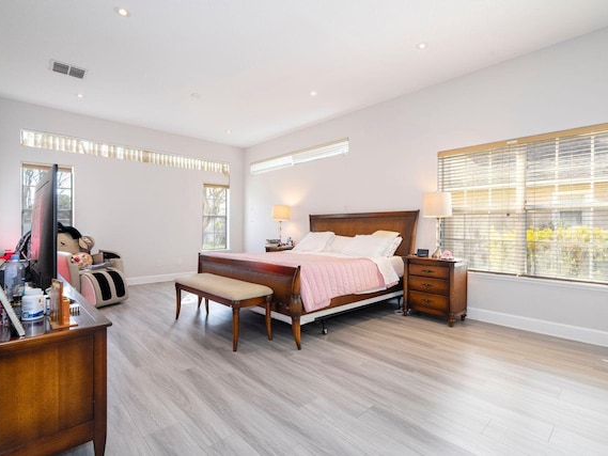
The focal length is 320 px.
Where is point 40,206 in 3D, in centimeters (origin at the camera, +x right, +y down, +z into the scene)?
(-138, -11, 173)

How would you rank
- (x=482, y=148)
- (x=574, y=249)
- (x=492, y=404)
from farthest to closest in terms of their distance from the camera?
(x=482, y=148)
(x=574, y=249)
(x=492, y=404)

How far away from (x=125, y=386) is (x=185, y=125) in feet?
15.7

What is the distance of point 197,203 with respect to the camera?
268 inches

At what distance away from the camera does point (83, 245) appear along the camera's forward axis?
5023 millimetres

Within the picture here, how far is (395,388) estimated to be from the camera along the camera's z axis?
2.15 m

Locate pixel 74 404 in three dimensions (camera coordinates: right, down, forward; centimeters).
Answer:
(-100, 77, 143)

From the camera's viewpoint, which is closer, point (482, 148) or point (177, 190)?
point (482, 148)

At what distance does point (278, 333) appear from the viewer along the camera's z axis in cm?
327

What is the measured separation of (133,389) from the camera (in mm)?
2203

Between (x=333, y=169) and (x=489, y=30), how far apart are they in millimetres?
2942

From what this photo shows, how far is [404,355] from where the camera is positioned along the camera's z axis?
106 inches

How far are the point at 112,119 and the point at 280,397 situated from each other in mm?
5588

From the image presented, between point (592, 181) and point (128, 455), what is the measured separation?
4189 millimetres

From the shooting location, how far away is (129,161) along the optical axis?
19.4 feet

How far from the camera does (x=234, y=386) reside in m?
2.22

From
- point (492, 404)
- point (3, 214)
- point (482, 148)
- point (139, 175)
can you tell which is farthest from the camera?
point (139, 175)

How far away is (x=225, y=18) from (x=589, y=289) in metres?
4.18

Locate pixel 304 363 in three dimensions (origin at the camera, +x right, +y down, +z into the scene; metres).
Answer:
(0.00, 1.09, 2.56)

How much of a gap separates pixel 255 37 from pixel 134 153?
3931mm

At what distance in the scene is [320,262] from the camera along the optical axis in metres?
3.46

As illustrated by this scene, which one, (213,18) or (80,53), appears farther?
(80,53)
